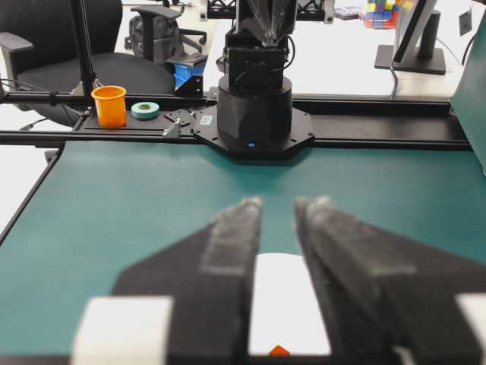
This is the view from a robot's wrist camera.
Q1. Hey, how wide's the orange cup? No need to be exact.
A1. Approx. 0.05m.

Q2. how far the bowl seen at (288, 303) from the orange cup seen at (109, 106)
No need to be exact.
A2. Approx. 0.46m.

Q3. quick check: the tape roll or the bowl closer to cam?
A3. The bowl.

